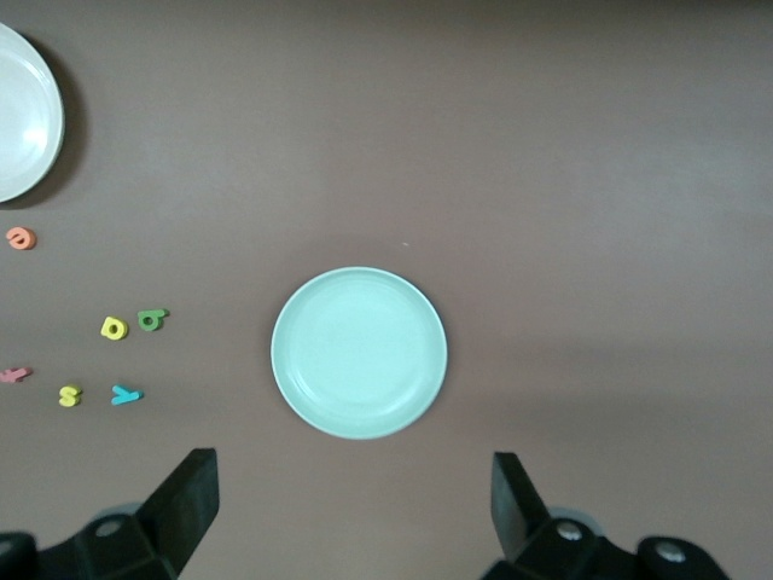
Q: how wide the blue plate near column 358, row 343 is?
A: 19.7 cm
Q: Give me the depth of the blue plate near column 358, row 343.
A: 54.7 cm
